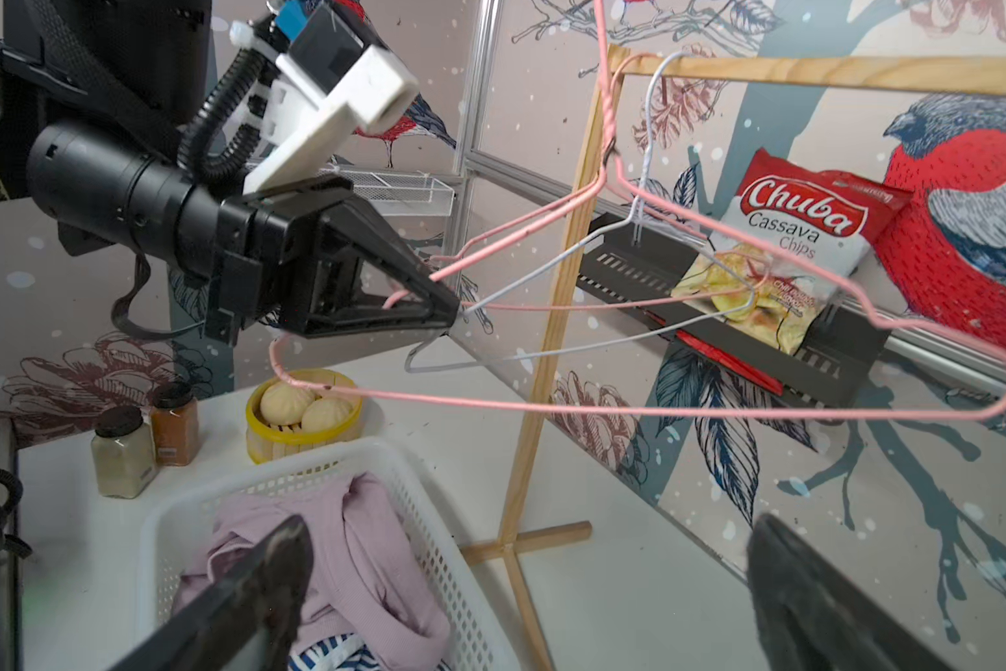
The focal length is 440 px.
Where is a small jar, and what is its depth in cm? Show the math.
Pixel: (123, 452)
Edge pixels: (116, 407), (130, 498)
Size in the image = sqrt((130 - 116)**2 + (498 - 407)**2) = 92 px
Actual size ~ 11.3 cm
Depth = focal length * actual size / size in the image = 440 * 11.3 / 92 = 54.0 cm
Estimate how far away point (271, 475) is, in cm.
51.5
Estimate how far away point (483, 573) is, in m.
0.58
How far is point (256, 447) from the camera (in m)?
0.64
